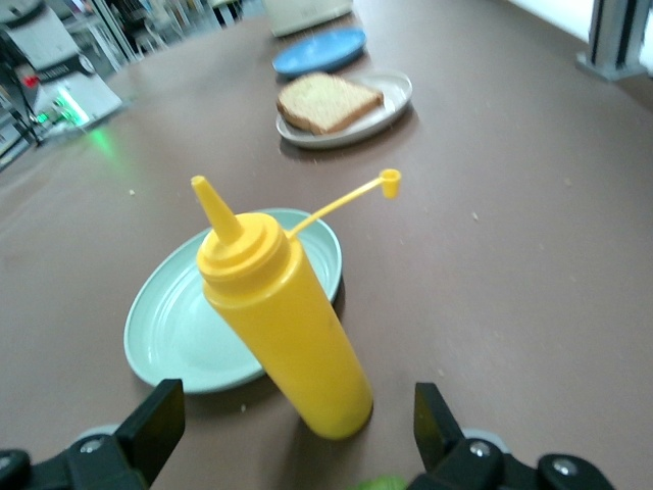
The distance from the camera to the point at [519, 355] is 24.8 cm.
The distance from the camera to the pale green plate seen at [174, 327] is 34.6 cm.
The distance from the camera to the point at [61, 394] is 33.8 cm.
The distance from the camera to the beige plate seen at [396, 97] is 55.6 cm.
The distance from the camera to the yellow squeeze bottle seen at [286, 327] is 16.9 cm.
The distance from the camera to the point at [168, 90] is 101.6 cm.
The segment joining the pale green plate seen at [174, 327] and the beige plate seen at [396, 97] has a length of 42.0 cm.
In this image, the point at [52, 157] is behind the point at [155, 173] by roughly 23.9 cm.
